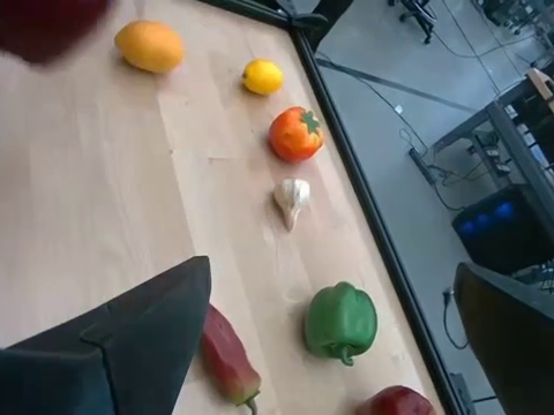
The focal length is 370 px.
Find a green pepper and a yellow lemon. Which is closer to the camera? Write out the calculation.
Green pepper: pixel (342, 315), depth ≈ 40.5 cm
Yellow lemon: pixel (262, 74), depth ≈ 56.4 cm
Depths: 40.5 < 56.4
Closer: green pepper
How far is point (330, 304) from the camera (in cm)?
41.6
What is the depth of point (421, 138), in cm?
289.6
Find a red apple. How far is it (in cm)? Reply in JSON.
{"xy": [35, 29], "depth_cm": 20.0}
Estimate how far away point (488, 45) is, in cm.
499.9
